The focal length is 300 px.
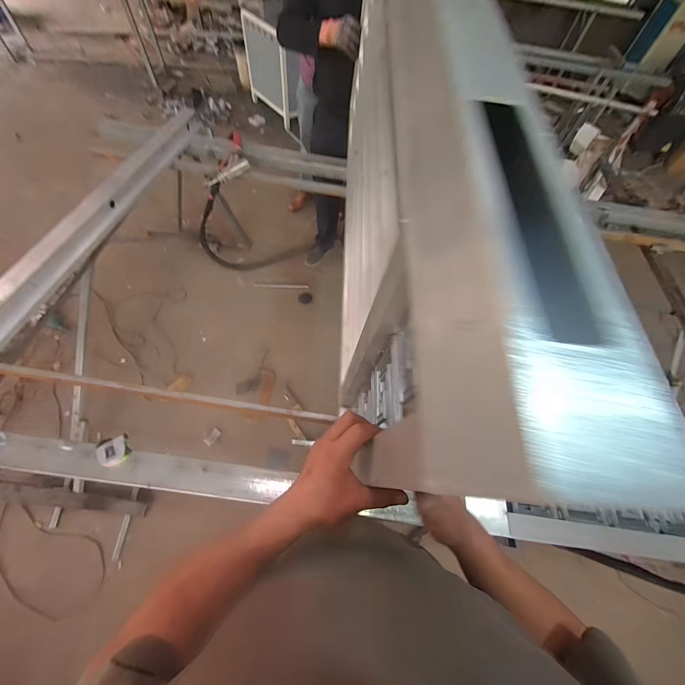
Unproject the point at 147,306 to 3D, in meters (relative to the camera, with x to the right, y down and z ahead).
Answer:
(-1.308, -0.242, 1.987)

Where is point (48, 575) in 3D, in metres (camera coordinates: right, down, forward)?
(-1.251, 0.991, 1.262)

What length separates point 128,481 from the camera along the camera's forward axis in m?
0.712

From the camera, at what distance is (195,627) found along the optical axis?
288 mm

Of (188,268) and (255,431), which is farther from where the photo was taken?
(188,268)

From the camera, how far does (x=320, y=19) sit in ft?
3.914

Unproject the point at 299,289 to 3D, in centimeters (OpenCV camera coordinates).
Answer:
(-30.8, -38.1, 211.9)

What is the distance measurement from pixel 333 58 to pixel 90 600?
246.1 cm

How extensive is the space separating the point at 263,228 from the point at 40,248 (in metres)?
1.611

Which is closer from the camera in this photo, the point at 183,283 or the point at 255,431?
the point at 255,431

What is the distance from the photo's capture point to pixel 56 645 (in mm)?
1151

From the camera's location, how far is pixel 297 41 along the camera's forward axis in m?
1.276

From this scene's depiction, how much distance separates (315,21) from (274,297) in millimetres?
1376

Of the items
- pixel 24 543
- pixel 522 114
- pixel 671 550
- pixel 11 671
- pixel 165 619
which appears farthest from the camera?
pixel 24 543

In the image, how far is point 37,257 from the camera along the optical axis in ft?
3.023

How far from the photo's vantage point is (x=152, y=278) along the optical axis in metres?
2.140

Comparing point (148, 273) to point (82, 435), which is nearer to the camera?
point (82, 435)

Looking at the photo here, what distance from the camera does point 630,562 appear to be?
125.2cm

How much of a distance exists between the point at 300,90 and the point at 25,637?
312.4cm

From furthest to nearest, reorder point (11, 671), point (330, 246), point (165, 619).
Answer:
point (330, 246) > point (11, 671) > point (165, 619)

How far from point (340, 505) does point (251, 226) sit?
2.424 metres

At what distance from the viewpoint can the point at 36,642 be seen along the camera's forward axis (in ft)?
3.789

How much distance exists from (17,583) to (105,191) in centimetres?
165.6
